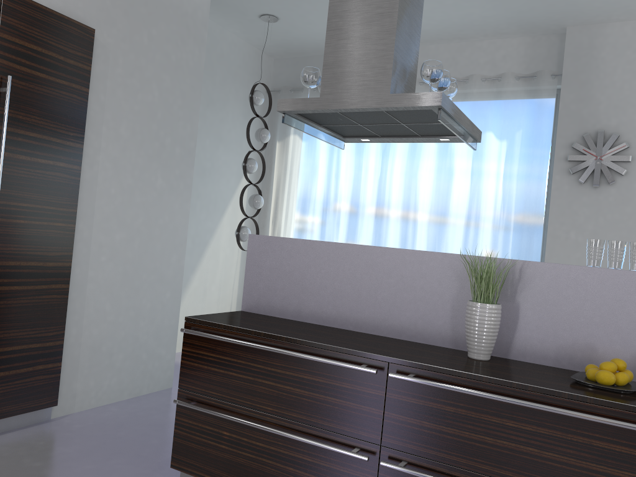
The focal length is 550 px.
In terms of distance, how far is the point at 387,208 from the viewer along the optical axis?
597 centimetres

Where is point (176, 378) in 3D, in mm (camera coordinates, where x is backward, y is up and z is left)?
(-4753, -1209, 1225)

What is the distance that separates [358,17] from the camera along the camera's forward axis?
2995mm

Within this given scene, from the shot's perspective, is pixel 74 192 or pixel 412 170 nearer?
pixel 74 192

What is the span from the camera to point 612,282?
2.29 m

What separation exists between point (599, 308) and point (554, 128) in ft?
11.5

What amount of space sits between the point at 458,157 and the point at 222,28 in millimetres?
2880

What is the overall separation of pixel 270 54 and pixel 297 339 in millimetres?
5030

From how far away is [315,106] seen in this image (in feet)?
10.2

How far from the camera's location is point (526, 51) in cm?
540

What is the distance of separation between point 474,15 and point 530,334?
3631 mm

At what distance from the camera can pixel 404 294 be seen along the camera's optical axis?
8.93 feet

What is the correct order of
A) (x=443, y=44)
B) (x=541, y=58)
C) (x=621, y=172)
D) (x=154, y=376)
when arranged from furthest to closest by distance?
(x=443, y=44) → (x=541, y=58) → (x=621, y=172) → (x=154, y=376)

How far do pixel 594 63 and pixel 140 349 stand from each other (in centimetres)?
461

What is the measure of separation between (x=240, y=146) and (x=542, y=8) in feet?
11.2

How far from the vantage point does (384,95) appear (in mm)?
2899

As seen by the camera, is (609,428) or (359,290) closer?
(609,428)

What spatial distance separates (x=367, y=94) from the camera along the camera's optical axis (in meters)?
2.94

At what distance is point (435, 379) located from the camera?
2.15m

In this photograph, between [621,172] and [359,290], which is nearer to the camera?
[359,290]

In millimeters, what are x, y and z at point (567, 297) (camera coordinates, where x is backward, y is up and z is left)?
(-2371, -253, -1073)

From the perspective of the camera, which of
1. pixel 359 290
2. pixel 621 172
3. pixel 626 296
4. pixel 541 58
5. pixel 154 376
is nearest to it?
pixel 626 296

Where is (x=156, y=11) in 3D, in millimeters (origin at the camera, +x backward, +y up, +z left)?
(-4009, 1652, 1173)
